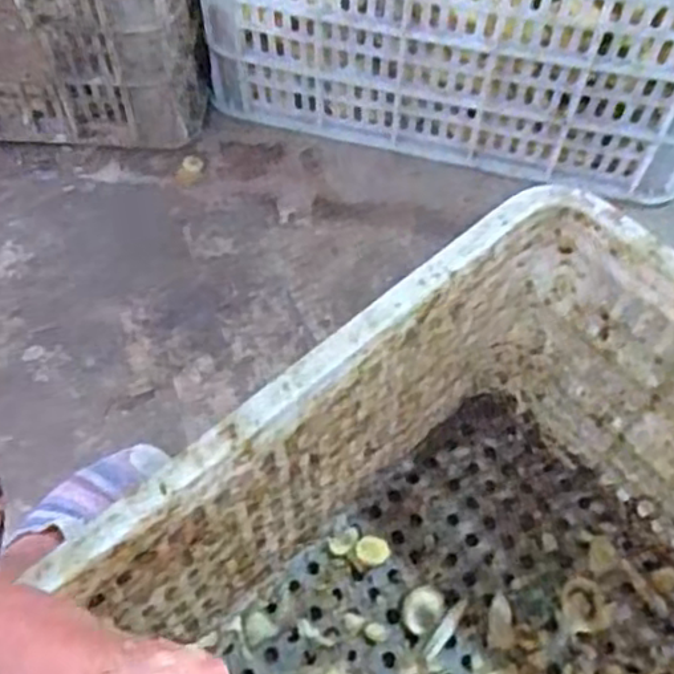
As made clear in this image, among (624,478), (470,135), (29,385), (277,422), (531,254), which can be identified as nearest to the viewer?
(277,422)

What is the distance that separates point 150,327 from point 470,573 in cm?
34.5

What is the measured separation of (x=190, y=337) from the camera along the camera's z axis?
792 millimetres

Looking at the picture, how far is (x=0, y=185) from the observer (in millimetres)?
866

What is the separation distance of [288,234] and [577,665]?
1.443 ft

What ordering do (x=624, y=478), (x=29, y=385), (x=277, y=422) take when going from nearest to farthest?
1. (x=277, y=422)
2. (x=624, y=478)
3. (x=29, y=385)

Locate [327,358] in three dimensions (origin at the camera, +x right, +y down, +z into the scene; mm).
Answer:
(-6, 11, 471)

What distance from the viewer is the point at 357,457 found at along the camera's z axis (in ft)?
2.050

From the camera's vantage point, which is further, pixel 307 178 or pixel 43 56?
pixel 307 178

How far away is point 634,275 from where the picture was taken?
525 mm

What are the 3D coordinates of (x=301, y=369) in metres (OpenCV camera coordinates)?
(-0.019, 0.016, 0.467)

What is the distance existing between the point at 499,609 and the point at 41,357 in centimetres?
44.1

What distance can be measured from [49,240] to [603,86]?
54.5 centimetres

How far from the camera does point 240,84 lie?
87.8 centimetres

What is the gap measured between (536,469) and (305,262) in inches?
11.17

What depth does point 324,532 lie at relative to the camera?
696 millimetres

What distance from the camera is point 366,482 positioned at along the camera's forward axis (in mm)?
710

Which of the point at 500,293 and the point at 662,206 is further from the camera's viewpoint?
the point at 662,206

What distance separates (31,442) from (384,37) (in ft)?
1.566

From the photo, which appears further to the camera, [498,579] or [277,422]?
[498,579]

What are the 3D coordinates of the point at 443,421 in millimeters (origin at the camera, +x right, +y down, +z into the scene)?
(87, 67, 730)

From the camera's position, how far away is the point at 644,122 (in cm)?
79.1

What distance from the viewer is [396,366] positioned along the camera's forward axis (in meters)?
0.545
